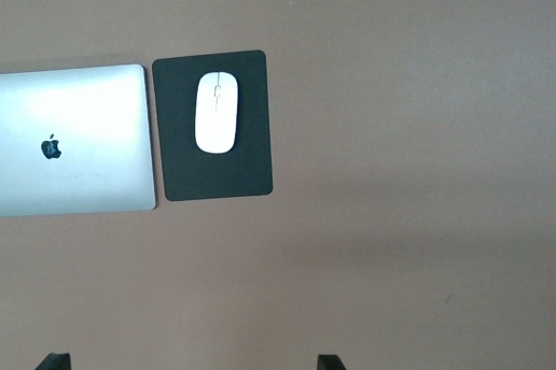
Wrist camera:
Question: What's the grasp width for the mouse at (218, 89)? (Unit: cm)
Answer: Approx. 5.7 centimeters

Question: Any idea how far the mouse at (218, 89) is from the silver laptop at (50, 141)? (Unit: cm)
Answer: Approx. 26.2 centimeters

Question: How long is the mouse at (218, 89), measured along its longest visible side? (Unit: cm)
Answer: Approx. 11.5 centimeters

